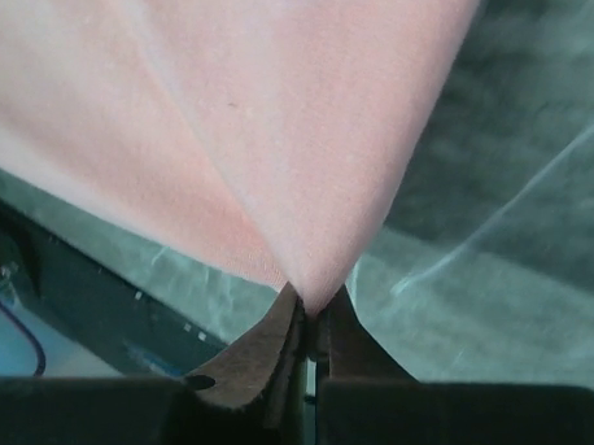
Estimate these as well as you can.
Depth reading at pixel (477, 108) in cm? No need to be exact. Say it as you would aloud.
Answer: Thirteen centimetres.
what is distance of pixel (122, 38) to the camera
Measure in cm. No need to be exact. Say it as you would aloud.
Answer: Sixteen centimetres.
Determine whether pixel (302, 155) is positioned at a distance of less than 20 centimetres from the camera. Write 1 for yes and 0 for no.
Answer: 1
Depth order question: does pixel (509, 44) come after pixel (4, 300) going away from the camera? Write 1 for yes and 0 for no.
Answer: 0
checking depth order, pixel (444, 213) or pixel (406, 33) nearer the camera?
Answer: Pixel (406, 33).
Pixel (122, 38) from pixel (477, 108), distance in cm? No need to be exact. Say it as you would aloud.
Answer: Eleven centimetres.
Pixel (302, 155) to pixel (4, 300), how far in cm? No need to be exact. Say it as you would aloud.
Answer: Forty-five centimetres.
